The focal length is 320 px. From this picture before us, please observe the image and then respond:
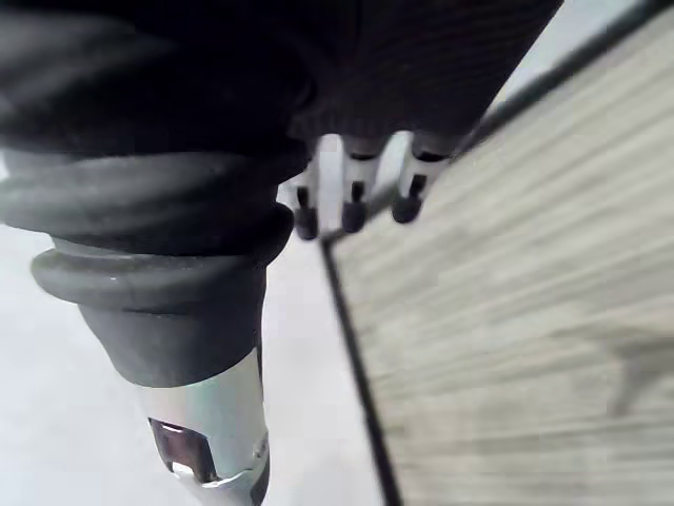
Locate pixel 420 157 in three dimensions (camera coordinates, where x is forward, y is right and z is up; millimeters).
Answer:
(118, 34, 40)

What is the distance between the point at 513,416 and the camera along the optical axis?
1.721 ft

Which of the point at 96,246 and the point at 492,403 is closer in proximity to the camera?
the point at 96,246

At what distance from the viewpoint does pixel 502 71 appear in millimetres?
69

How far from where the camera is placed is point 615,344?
1.456 ft

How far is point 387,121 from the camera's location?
0.077 meters

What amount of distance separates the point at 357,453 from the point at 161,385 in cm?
74.9

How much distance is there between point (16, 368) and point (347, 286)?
622mm

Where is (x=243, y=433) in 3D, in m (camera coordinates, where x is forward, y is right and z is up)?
(0.081, -0.021, -0.042)

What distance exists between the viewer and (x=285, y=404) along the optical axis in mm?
632

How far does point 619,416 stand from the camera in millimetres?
431

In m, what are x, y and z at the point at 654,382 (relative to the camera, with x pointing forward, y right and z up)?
(0.411, 0.430, -0.153)

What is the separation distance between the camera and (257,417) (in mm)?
84

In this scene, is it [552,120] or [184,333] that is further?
[552,120]

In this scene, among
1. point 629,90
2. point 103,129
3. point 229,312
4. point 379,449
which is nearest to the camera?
point 103,129

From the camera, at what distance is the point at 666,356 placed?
1.331ft

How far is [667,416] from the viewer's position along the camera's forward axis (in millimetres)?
397

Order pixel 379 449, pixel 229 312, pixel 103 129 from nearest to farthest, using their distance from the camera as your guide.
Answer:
1. pixel 103 129
2. pixel 229 312
3. pixel 379 449

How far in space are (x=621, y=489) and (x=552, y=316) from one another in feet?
0.792

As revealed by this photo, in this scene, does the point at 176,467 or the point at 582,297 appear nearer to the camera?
the point at 176,467

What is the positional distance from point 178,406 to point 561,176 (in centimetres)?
63.0

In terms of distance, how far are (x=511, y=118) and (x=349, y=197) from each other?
0.578m
